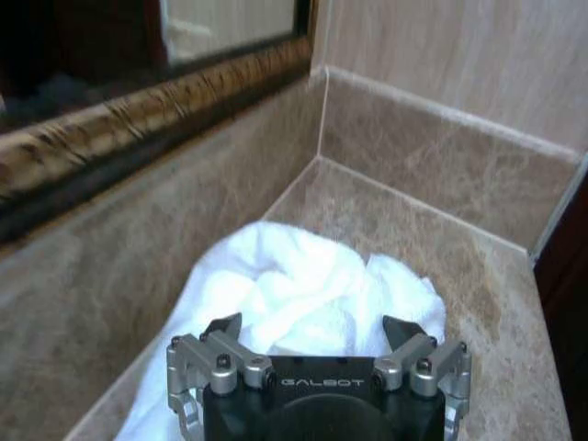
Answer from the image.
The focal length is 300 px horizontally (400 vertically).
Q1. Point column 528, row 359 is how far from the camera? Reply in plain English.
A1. The depth is 32.7cm.

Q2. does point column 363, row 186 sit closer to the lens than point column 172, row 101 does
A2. No.

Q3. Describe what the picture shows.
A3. A robot gripper is held over a crumpled white cloth on a brown stone counter, beside a mirror with an ornate frame.

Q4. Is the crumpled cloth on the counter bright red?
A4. No, it's white.

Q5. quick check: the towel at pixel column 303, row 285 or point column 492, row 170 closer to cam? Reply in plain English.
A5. That would be the towel at pixel column 303, row 285.

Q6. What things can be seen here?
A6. White cloth, stone counter, framed mirror, tiled wall, gripper

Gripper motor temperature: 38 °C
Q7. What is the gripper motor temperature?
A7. 38 °C

